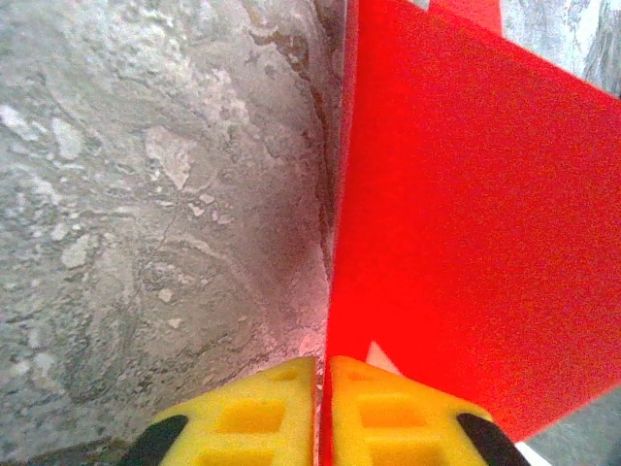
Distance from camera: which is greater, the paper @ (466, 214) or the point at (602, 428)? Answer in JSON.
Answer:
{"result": "point at (602, 428)"}
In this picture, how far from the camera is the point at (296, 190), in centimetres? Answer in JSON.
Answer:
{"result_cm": 9.0}
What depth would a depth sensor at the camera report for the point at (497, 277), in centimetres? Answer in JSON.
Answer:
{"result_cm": 8.1}
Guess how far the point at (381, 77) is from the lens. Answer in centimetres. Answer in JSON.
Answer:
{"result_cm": 8.5}
